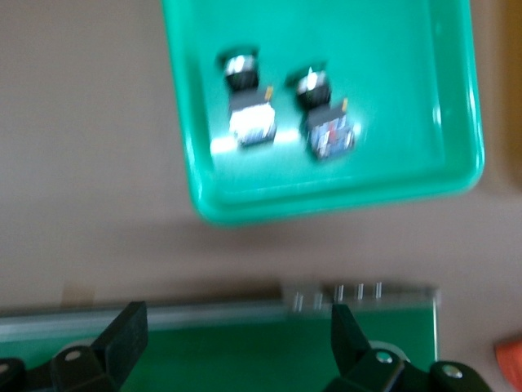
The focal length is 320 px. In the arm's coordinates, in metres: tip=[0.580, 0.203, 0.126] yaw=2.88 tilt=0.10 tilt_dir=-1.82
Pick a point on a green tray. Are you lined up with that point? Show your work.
Green tray: at (400, 56)
Going straight down, the gripper lands at: (250, 259)
Gap right in the picture ≈ 0.139 m
Gap up in the picture ≈ 0.184 m
Picture right, in the arm's axes = (cos(yaw), sin(yaw)) = (cos(2.88), sin(2.88)) = (-0.966, 0.259)
Picture up, in the arm's axes = (-sin(yaw), cos(yaw)) = (-0.259, -0.966)
Move = gap right * picture right + gap up * picture up = 0.139 * (-0.966, 0.259) + 0.184 * (-0.259, -0.966) = (-0.182, -0.142) m
New position = tip + move = (0.580, 0.203) + (-0.182, -0.142) = (0.398, 0.061) m
Length of the move = sqrt((-0.182)^2 + (-0.142)^2) = 0.231 m
Lined up (within 0.02 m)? 0.231 >= 0.02, so no
